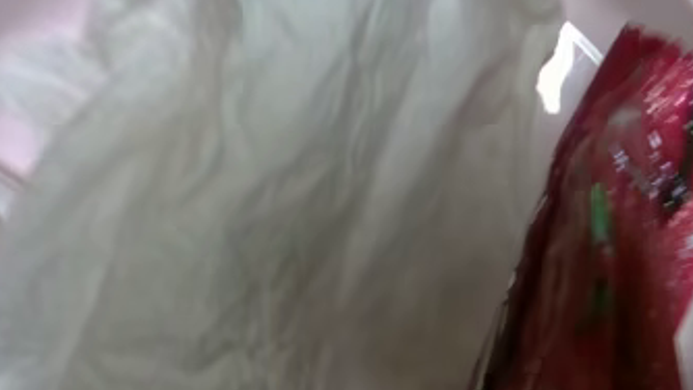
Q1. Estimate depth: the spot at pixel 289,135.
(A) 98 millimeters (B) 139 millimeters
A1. (B) 139 millimeters

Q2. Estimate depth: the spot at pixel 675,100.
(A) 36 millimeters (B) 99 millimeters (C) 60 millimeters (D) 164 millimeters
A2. (B) 99 millimeters

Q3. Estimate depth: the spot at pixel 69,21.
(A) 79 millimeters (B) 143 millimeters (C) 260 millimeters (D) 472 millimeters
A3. (B) 143 millimeters

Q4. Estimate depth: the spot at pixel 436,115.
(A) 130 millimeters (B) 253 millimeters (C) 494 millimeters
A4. (A) 130 millimeters

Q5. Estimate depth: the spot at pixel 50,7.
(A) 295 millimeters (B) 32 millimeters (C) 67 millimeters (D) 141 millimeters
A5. (D) 141 millimeters

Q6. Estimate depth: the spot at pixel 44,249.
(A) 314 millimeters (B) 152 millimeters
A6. (B) 152 millimeters

